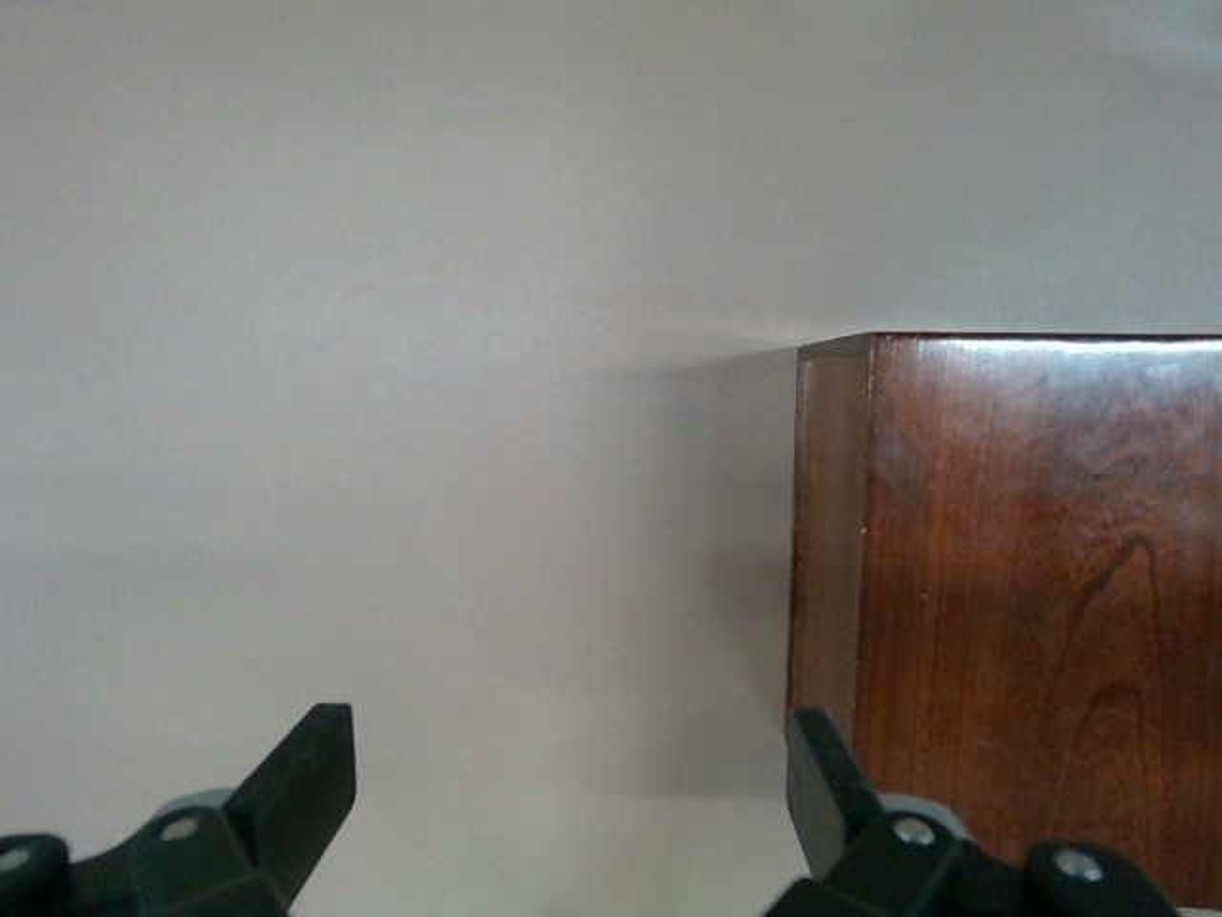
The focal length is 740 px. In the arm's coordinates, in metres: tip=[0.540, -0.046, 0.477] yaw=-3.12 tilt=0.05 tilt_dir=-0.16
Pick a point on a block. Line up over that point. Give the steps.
Block: pixel (1007, 606)
Spot straight below the gripper: (634, 494)
Error right in the picture ≈ 0.221 m
Error up in the picture ≈ -0.045 m
Picture right, in the arm's axes = (cos(yaw), sin(yaw)) = (cos(-3.12), sin(-3.12)) = (-1.000, -0.022)
Picture up, in the arm's axes = (-sin(yaw), cos(yaw)) = (0.022, -1.000)
Move = error right · picture right + error up · picture up = 0.221 · (-1.000, -0.022) + (-0.045) · (0.022, -1.000) = (-0.222, 0.040) m
New position = tip + move = (0.540, -0.046) + (-0.222, 0.040) = (0.318, -0.006) m
Distance to move = √((-0.222)² + 0.040²) = 0.226 m
Lined up before the move (within 0.02 m)? 0.226 ≥ 0.02, so no
